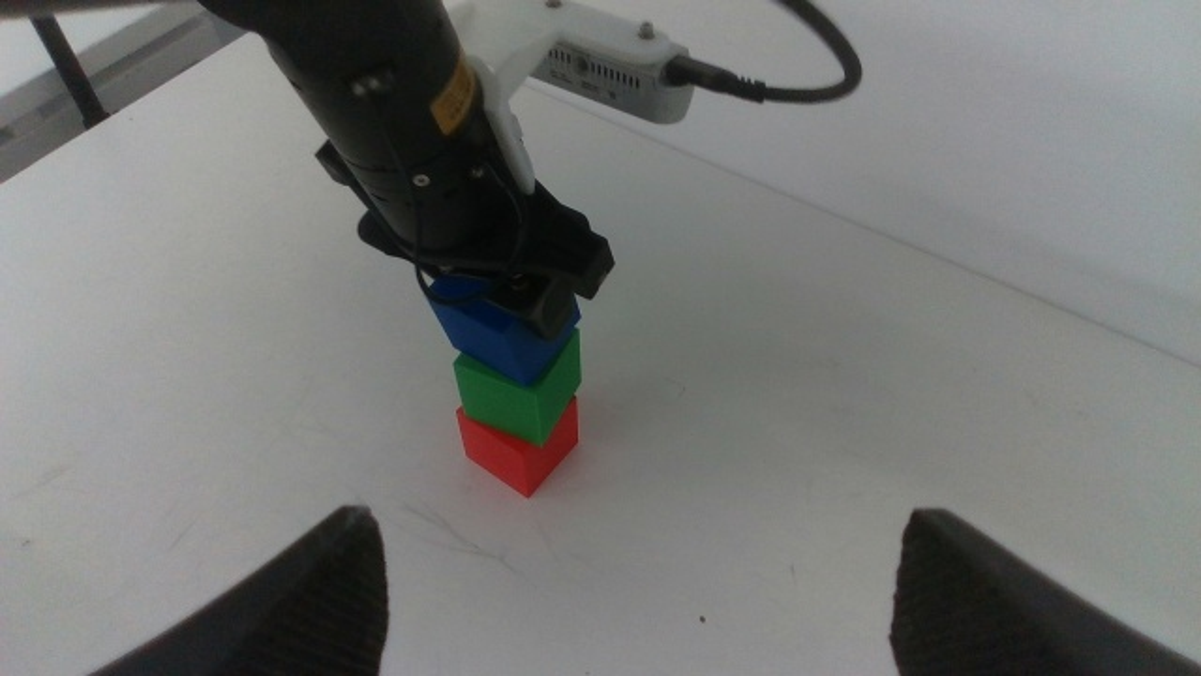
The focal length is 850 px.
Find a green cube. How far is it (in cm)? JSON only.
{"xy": [518, 410], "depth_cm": 44.6}
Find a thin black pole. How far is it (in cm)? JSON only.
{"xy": [51, 44], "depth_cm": 72.6}
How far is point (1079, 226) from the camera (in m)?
0.56
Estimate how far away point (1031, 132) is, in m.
0.54
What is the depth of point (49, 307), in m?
0.59
